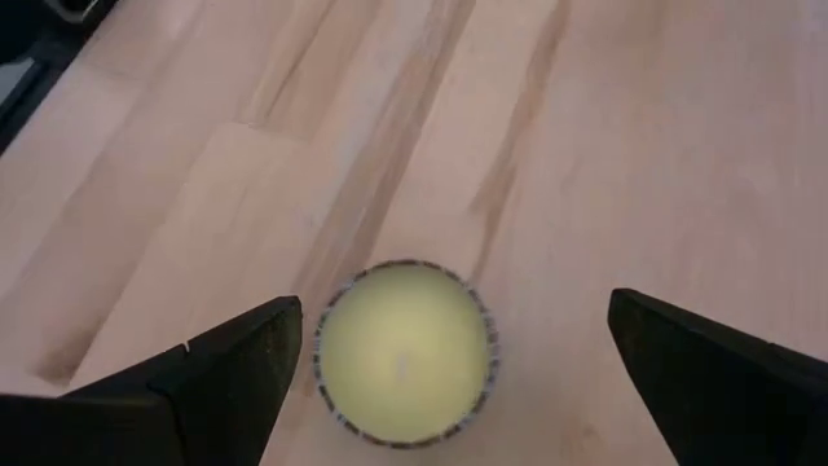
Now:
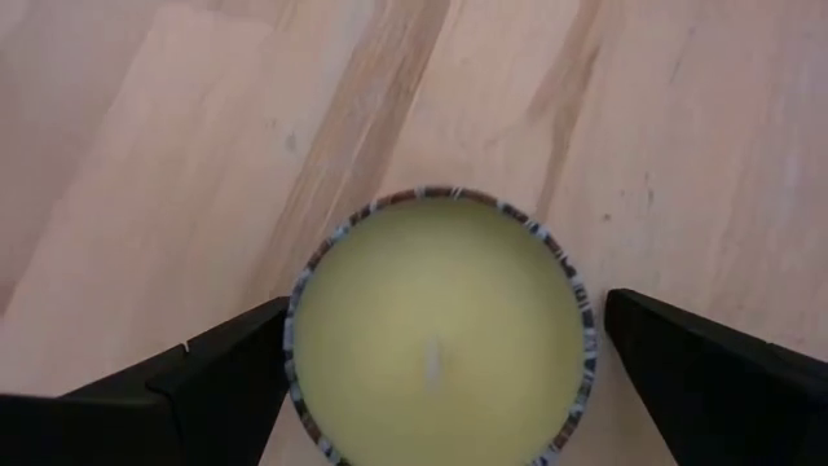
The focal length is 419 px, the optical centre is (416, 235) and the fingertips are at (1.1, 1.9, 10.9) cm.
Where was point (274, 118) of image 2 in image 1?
[297, 205]
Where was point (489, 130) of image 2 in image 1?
[444, 219]
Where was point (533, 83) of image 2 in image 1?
[474, 189]
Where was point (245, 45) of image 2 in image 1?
[278, 154]
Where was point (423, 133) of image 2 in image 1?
[400, 221]
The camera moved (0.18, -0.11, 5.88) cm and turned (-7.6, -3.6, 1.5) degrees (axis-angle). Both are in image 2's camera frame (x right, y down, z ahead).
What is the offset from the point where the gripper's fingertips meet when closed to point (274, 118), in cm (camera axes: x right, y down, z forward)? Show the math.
In image 1: (297, 205)
Lens distortion: small
With the camera's turn undone = (297, 205) rotated by (7.6, 3.6, -1.5) degrees = (322, 152)
Parallax in x = 322 − 274 = 48 px
Pixels from centre = 322 − 416 = -94 px
Depth = (focal length × move right − pixels from centre × move ahead) ÷ parallax = (419 × 0.18 − (-94) × 5.88) ÷ 48 = (75.42 − (-552.72)) ÷ 48 = 628.14 ÷ 48 = 13.1 cm
Right of the camera = (x − centre x) × depth ÷ focal length = (274 − 416) × 13.1 ÷ 419 = -4.4 cm
Down from the camera = (y − centre y) × depth ÷ focal length = (118 − 235) × 13.1 ÷ 419 = -3.7 cm
Offset = (right, down, depth) − fingertips = (-4.4, -3.7, 13.1) − (1.1, 1.9, 10.9) = (-5.5, -5.6, 2.2) cm
Between the fingers? no
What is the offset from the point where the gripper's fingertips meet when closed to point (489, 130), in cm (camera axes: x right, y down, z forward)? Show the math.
In image 1: (444, 219)
Lens distortion: small
With the camera's turn undone = (444, 219) rotated by (7.6, 3.6, -1.5) degrees = (470, 161)
Parallax in y = 161 − 130 = 31 px
Pixels from centre = 161 − 235 = -74 px
Depth = (focal length × move down − pixels from centre × move ahead) ÷ parallax = (419 × (-0.11) − (-74) × 5.88) ÷ 31 = (-46.09 − (-435.12)) ÷ 31 = 389.03 ÷ 31 = 12.5 cm
Right of the camera = (x − centre x) × depth ÷ focal length = (489 − 416) × 12.5 ÷ 419 = 2.2 cm
Down from the camera = (y − centre y) × depth ÷ focal length = (130 − 235) × 12.5 ÷ 419 = -3.1 cm
Offset = (right, down, depth) − fingertips = (2.2, -3.1, 12.5) − (1.1, 1.9, 10.9) = (1.1, -5.0, 1.6) cm
Between the fingers? no
